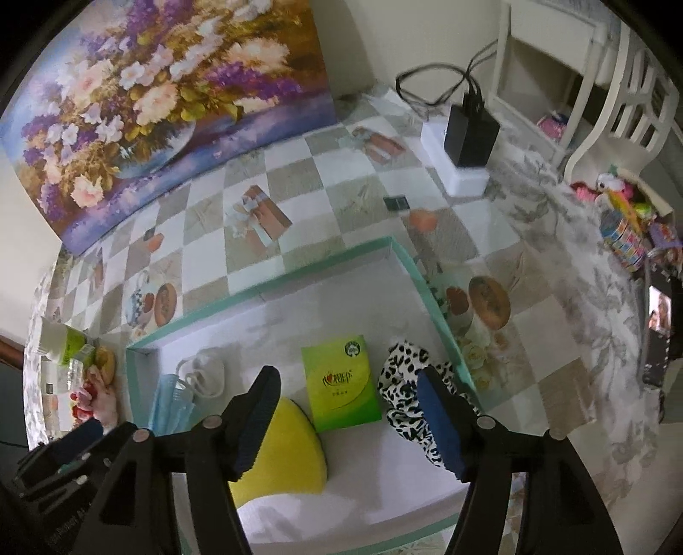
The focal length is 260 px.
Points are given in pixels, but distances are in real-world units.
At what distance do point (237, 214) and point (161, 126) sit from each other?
207 mm

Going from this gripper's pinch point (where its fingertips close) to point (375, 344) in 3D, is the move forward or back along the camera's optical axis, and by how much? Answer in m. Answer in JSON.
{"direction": "forward", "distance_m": 0.078}

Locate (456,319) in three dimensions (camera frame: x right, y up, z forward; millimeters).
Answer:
(95, -16, 211)

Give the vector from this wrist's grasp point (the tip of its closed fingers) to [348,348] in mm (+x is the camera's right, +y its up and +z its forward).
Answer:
(1, 3, 55)

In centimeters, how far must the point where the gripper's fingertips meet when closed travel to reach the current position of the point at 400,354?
4.7

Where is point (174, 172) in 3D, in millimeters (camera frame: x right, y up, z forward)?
(-267, 201, 309)

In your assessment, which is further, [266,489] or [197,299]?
[197,299]

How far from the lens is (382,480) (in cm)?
16.7

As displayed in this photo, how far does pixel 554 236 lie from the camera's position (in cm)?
22.9

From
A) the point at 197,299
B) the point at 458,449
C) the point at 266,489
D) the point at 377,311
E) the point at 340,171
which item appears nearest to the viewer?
the point at 458,449

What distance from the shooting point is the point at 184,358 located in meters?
0.22

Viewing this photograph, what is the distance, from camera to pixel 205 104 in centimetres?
24.7

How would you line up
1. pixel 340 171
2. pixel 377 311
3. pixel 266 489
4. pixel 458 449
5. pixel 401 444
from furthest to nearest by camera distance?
pixel 340 171
pixel 377 311
pixel 401 444
pixel 266 489
pixel 458 449

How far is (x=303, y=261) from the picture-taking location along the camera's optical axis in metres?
0.24

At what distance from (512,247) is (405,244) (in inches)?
4.56

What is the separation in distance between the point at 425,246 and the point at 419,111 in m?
0.26

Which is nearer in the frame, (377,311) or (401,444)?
(401,444)

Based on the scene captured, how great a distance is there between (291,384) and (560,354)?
0.25 metres

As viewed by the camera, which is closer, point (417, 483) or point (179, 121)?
point (417, 483)

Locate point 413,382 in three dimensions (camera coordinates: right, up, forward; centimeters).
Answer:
(4.2, -5.1, 15.5)

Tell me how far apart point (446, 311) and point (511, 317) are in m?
0.07

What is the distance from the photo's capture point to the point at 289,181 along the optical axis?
0.28 m

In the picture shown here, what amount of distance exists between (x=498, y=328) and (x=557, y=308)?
7.3 centimetres

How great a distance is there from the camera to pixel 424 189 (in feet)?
0.86

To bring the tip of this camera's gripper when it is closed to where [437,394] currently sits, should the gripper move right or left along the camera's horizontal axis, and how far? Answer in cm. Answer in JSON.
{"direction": "right", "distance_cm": 3.3}

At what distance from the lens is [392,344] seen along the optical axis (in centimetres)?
20.6

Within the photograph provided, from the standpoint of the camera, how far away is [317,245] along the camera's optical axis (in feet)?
0.82
